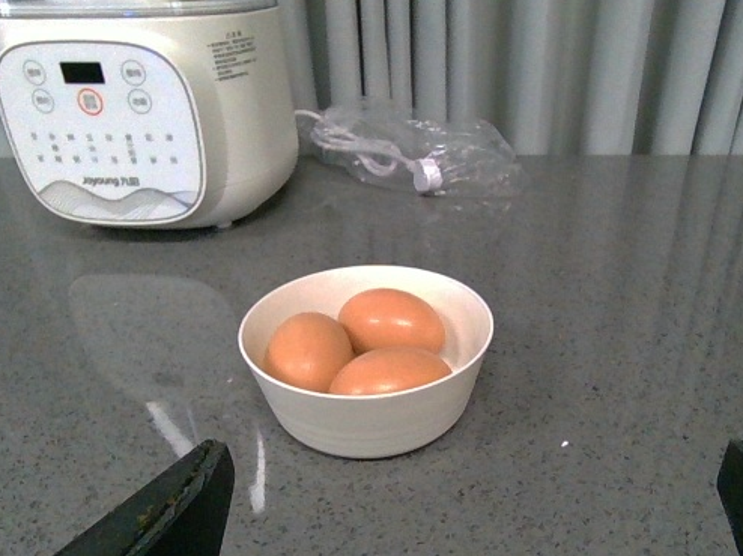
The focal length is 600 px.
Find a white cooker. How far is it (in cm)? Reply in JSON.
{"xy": [137, 90], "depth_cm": 40.8}
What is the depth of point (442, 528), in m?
0.23
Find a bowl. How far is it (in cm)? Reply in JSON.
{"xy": [366, 358], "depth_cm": 26.0}
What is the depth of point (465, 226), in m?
0.51
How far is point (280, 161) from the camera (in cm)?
52.2
